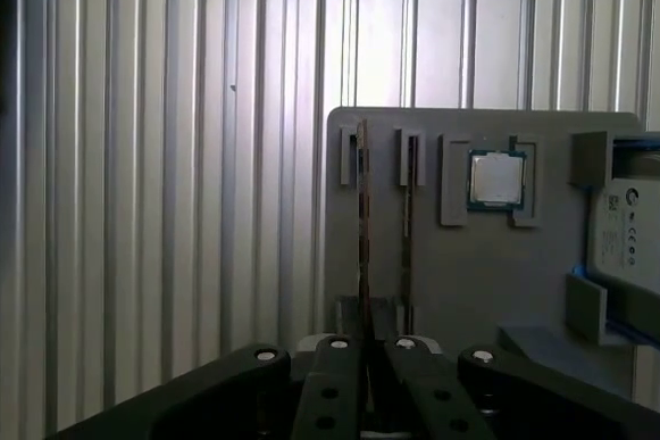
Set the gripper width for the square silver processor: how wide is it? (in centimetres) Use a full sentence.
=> Width-wise, the square silver processor comes in at 3.3 centimeters.
